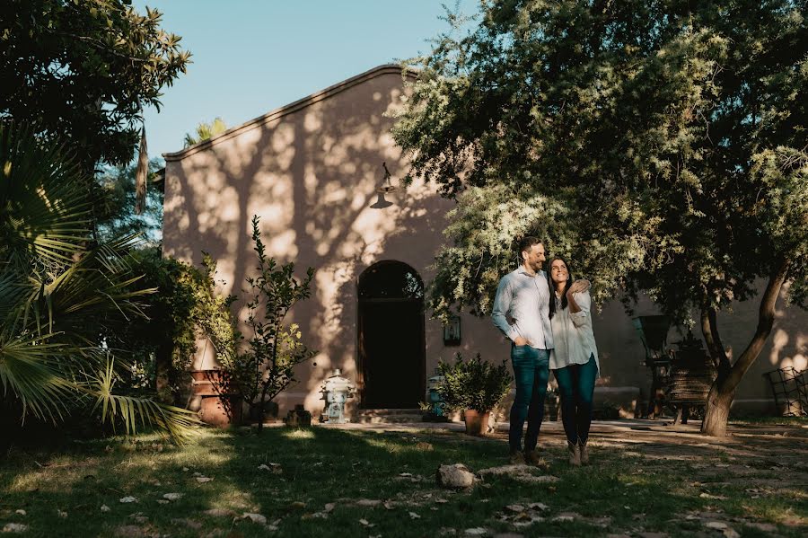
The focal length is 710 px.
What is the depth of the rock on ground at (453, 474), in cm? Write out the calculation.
Opposite edges: (436, 476), (475, 476)
Real size ≈ 27.8 cm
Size in the image = 475 − 436 = 39 px
Distance from the camera = focal length × real size / size in the image = 710 × 27.8 / 39 = 506.1 cm
